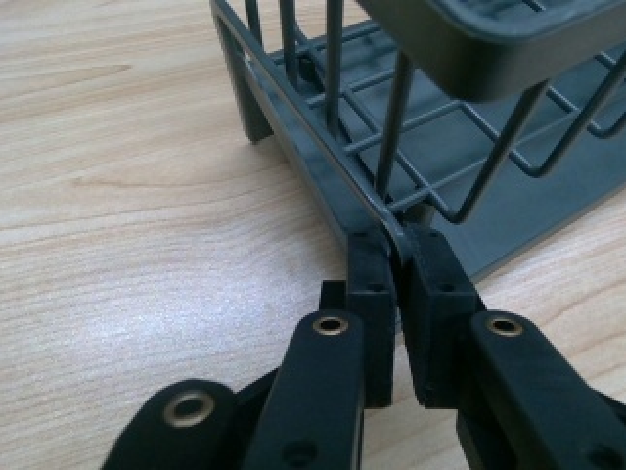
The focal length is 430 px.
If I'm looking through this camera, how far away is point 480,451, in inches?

About 2.4 inches.

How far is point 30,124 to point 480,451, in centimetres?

About 19.2 centimetres.

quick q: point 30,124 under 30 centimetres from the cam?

Yep.

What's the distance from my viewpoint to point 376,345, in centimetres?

About 7.5 centimetres.

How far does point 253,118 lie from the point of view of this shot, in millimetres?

About 161 millimetres.

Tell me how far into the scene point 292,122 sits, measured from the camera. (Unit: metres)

About 0.128 metres.

